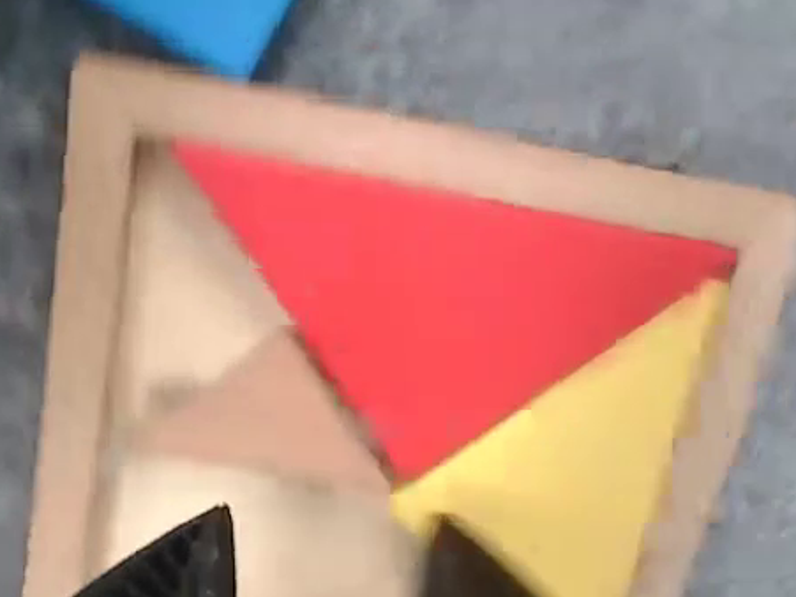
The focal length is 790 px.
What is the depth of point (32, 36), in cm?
12.3
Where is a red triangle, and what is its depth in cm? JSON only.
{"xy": [443, 304], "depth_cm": 13.1}
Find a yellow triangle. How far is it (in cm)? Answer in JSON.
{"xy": [562, 484], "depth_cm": 14.4}
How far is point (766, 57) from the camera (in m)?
0.134
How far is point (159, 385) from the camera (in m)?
0.137
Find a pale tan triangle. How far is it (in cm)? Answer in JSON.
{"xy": [267, 417], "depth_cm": 13.4}
